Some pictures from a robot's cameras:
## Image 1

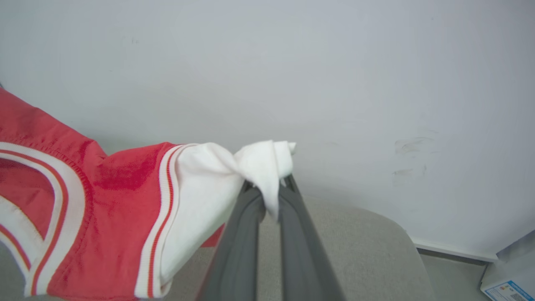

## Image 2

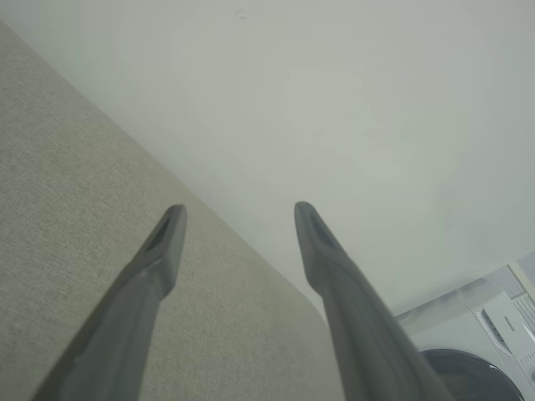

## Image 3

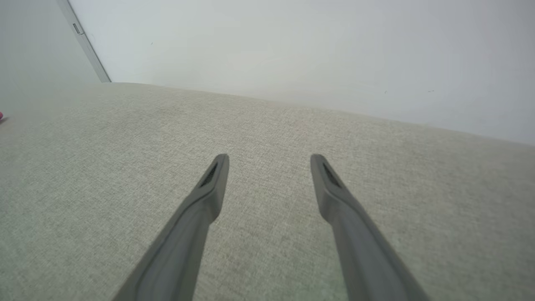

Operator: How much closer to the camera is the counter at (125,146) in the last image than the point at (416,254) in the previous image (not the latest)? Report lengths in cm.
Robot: 78.3cm
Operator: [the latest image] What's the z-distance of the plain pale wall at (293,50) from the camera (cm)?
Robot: 42.1cm
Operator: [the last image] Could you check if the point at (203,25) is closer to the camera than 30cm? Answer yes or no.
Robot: No
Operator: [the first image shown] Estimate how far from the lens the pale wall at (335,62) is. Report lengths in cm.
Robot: 44.6cm
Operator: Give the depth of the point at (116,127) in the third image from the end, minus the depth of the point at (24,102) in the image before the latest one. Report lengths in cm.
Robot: 43.1cm
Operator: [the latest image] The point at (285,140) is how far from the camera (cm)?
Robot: 21.4cm
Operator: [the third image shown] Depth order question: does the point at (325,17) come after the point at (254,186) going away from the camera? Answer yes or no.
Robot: Yes
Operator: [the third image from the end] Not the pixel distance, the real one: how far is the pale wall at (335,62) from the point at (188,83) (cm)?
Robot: 37.0cm
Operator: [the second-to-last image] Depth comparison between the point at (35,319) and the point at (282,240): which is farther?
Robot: The point at (282,240)
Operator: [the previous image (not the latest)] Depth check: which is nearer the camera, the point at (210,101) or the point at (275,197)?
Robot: The point at (210,101)
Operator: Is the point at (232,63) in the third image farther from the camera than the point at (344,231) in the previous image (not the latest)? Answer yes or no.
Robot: No
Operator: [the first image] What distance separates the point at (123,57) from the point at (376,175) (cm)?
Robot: 77.5cm
